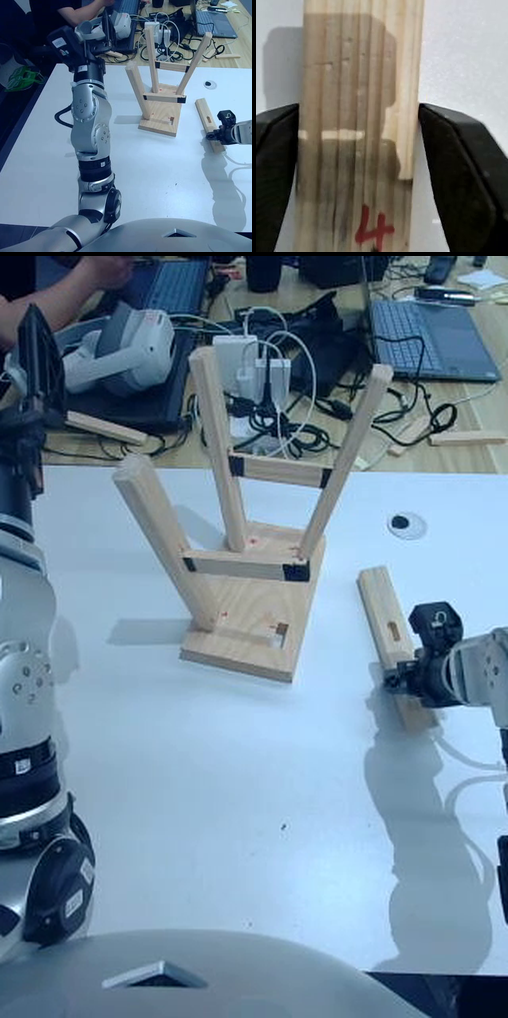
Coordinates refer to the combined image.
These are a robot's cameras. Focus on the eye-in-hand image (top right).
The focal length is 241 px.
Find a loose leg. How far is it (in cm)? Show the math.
Position in the image: (363, 33)
Opposite edges: (302, 78), (418, 83)
Size in pixels = sqrt((418 - 302)^2 + (83 - 78)^2) = 116 px
Actual size: about 4.1 cm
Depth = focal length * actual size / size in pixels = 241 * 4.1 / 116 = 8.5 cm
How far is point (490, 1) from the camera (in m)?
0.107
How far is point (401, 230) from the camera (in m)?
0.087
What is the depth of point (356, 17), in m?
0.083
